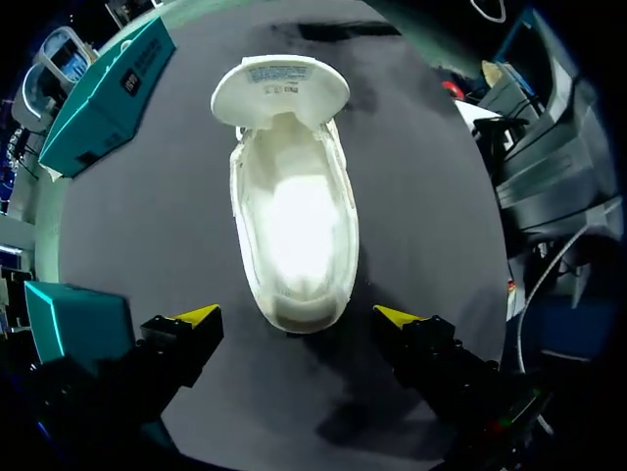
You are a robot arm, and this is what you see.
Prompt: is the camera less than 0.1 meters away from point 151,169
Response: no

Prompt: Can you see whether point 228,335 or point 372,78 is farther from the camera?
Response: Looks like point 372,78.

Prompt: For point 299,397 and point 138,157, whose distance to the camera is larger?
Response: The farther one is point 138,157.

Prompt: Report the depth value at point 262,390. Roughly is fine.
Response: Approximately 0.20 meters.

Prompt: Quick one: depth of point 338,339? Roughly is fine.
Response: Looks like 0.21 meters.

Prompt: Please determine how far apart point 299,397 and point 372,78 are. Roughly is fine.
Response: That's roughly 0.49 meters.

